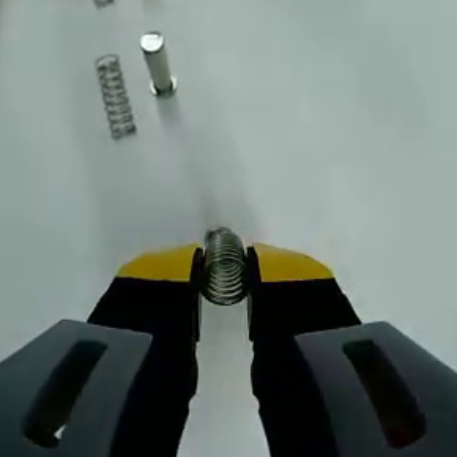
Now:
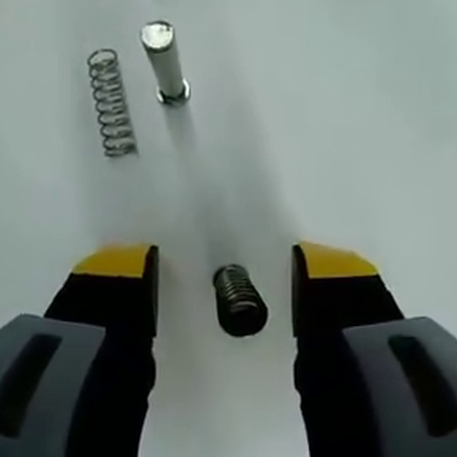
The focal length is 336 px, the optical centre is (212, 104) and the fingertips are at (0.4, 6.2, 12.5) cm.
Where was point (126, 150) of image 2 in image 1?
[128, 132]
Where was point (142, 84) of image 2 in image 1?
[139, 79]
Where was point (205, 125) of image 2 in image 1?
[190, 111]
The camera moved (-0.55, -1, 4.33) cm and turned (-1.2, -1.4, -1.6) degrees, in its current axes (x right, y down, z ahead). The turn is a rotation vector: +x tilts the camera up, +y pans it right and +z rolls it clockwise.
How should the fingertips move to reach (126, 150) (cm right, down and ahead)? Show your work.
Match in image 1: (128, 132)
Lens distortion: small
With the camera's turn undone = (128, 132) rotated by (1.2, 1.4, 1.6) degrees = (136, 123)
Shift in y = 123 - 150 = -27 px
Pixels from centre = 123 - 104 = 19 px
Depth = (focal length · move down - pixels from centre · move ahead) / shift = (336 · (-1) - 19 · 4.33) / (-27) = (-336 - 82.27) / (-27) = -418.27 / (-27) = 15.5 cm
Right of the camera ≈ -4.1 cm
Down from the camera ≈ 2.2 cm
Offset = (right, down, depth) - fingertips = (-4.1, 2.2, 15.5) - (0.4, 6.2, 12.5) = (-4.5, -4.0, 3.0) cm
Is that point where the fingertips would close? no
